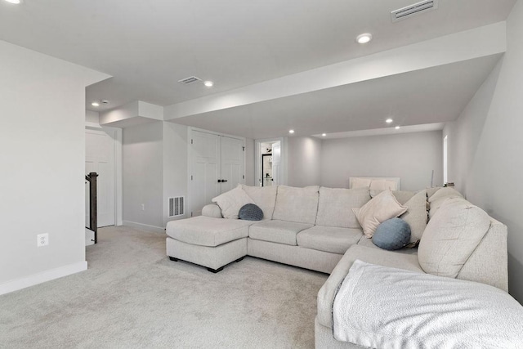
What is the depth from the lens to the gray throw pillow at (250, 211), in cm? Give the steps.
Edges: (237, 213), (263, 213)
Physical size across the view ~ 35.9 cm
Size in pixels = 263 - 237 = 26 px
Focal length ~ 250 px
Distance = focal length * physical size / size in pixels = 250 * 35.9 / 26 = 345.2 cm
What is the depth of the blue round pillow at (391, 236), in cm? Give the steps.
Edges: (371, 238), (410, 237)
Physical size across the view ~ 34.4 cm
Size in pixels = sqrt((410 - 371)**2 + (238 - 237)**2) = 39 px
Distance = focal length * physical size / size in pixels = 250 * 34.4 / 39 = 220.5 cm
